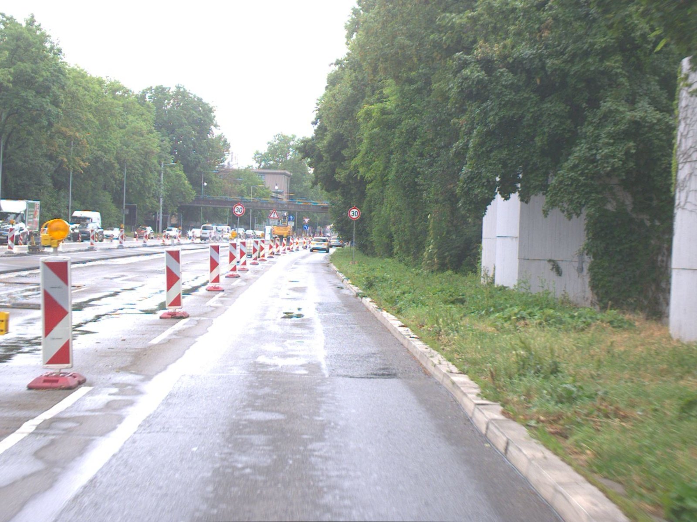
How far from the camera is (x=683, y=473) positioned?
8.52 metres

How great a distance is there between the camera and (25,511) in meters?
8.16

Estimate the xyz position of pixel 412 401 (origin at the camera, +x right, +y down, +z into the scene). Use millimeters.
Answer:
(593, 1289, 13771)

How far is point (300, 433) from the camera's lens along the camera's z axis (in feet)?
37.6

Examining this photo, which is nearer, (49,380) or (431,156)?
(49,380)

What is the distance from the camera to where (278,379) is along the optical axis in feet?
51.3

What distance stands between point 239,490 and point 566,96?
20491 millimetres

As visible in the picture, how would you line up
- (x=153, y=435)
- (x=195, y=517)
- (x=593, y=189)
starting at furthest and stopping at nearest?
(x=593, y=189)
(x=153, y=435)
(x=195, y=517)

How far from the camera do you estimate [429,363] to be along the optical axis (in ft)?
59.6

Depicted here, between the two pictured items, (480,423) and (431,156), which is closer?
(480,423)

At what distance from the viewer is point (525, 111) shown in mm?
28191

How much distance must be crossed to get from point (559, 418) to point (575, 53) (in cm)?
1806

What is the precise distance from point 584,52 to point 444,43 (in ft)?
26.7

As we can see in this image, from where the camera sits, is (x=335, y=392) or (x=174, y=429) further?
(x=335, y=392)

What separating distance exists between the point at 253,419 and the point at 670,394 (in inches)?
138

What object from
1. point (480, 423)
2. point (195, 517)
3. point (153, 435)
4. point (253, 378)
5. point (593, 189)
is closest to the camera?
point (195, 517)

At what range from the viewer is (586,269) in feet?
106

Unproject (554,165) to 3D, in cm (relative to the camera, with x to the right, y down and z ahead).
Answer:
(390, -180, 2833)

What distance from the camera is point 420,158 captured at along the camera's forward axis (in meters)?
55.1

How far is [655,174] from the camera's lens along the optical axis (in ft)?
91.5

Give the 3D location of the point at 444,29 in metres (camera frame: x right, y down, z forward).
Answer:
(2.34, -5.61, 36.43)

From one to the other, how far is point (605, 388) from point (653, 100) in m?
15.4

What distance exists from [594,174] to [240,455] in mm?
17394
